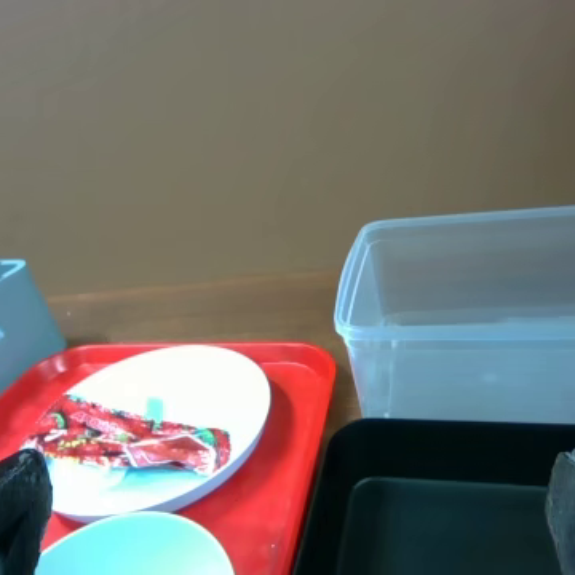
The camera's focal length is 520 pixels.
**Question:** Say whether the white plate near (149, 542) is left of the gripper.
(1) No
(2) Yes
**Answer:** (2) Yes

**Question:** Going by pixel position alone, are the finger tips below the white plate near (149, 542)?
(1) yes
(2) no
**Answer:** (2) no

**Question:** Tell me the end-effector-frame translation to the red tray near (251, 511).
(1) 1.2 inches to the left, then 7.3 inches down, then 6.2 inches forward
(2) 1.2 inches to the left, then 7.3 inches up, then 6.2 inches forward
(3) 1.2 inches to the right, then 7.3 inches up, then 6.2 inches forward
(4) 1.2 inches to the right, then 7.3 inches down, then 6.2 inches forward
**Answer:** (1) 1.2 inches to the left, then 7.3 inches down, then 6.2 inches forward

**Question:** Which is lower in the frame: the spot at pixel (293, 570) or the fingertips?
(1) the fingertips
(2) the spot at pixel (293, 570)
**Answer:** (2) the spot at pixel (293, 570)

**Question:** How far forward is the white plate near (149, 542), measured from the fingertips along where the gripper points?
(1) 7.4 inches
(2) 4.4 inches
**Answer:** (2) 4.4 inches

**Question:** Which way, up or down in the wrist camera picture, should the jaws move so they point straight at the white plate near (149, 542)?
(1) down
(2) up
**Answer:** (1) down

